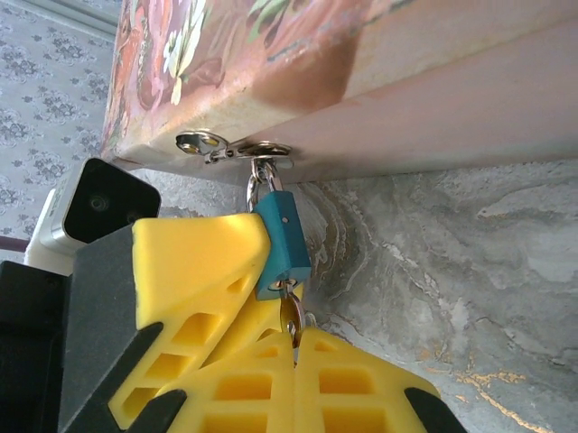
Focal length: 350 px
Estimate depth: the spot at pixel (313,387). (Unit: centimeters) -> I'd estimate 6.5 cm.
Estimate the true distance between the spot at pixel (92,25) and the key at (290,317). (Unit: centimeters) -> Roughly 78.7 cm.
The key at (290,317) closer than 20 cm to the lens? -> yep
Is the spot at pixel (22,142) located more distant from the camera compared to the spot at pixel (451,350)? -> yep
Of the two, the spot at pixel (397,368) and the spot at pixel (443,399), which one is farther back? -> My answer is the spot at pixel (443,399).
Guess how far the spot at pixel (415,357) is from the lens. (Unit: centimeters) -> 12.3 cm, roughly.
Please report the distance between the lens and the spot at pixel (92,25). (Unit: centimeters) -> The depth is 67.0 cm.
